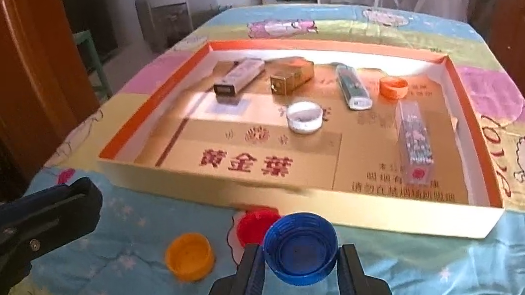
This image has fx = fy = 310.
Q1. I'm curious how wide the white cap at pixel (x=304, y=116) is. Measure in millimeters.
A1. 31 millimeters.

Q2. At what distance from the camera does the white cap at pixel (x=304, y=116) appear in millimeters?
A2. 255 millimeters.

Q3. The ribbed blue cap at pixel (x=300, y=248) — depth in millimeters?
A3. 125 millimeters.

